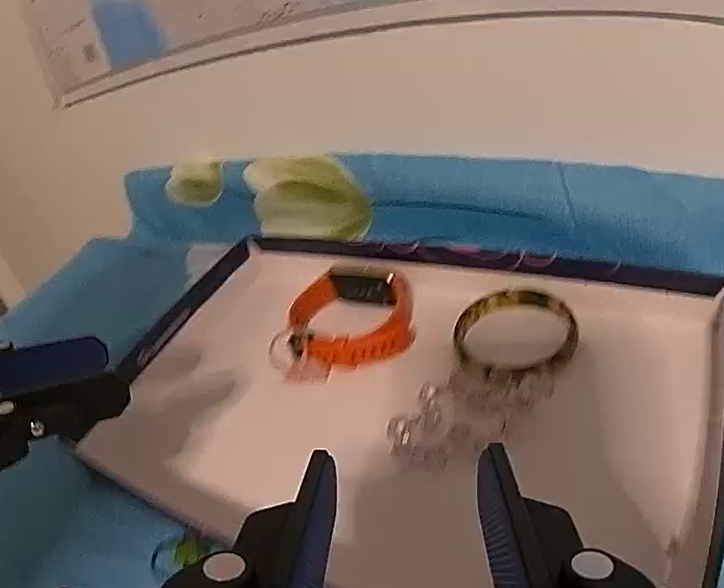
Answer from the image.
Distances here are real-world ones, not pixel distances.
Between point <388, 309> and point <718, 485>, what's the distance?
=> 19.4 centimeters
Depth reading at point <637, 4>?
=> 23.2 centimeters
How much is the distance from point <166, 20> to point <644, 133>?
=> 39.0 centimeters
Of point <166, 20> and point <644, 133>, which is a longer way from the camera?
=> point <166, 20>
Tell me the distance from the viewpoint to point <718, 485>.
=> 15.5 centimeters
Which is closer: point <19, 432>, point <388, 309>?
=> point <19, 432>
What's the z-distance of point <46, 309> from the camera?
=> 44.2 centimeters
